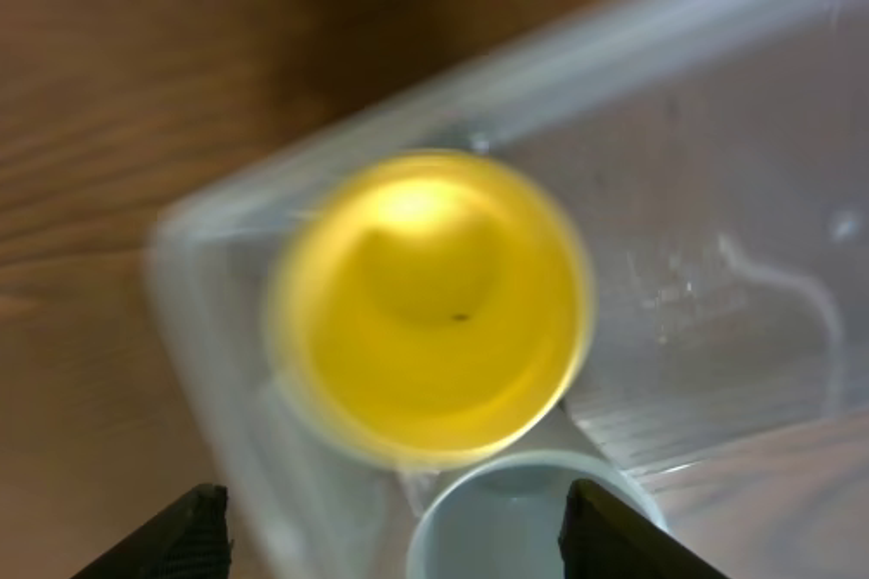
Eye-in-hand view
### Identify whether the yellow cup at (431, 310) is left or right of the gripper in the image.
The yellow cup at (431, 310)? right.

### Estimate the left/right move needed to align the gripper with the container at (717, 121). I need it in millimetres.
Maybe 130 millimetres to the right.

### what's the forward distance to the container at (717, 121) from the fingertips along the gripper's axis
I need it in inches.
The container at (717, 121) is 6.1 inches ahead.

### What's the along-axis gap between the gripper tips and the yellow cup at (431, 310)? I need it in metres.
0.070 metres from the fingertips.

